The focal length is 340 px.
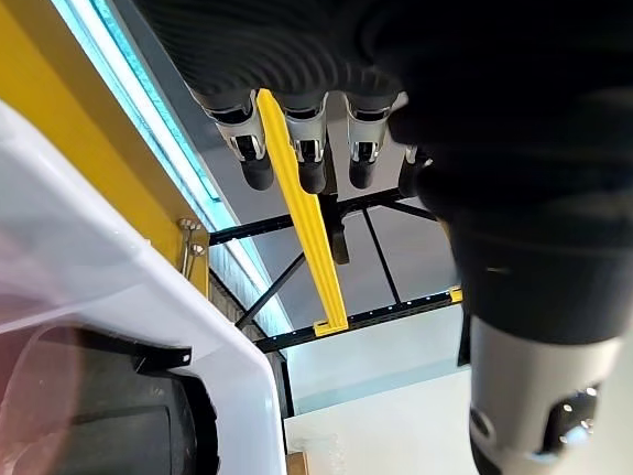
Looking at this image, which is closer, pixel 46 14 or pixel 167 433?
pixel 167 433

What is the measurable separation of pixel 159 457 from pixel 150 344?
10.9cm

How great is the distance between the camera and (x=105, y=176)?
659 millimetres

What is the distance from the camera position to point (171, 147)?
52.21 inches

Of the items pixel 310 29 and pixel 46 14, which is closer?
pixel 310 29

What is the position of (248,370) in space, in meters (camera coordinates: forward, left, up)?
(0.376, 0.076, -0.149)

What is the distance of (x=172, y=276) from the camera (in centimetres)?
22.8

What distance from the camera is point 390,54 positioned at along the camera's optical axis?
0.063 meters

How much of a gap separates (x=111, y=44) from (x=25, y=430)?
49.62 inches

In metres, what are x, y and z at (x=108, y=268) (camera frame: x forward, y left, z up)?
(0.195, 0.115, -0.018)

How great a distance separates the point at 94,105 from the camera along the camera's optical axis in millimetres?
691

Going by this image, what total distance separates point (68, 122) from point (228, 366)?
512 millimetres

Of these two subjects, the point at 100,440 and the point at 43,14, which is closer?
the point at 100,440

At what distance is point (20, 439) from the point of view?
0.177 metres

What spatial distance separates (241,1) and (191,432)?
400 millimetres

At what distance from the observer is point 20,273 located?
18.0cm

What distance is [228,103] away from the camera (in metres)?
0.115

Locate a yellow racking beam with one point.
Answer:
(299,215)
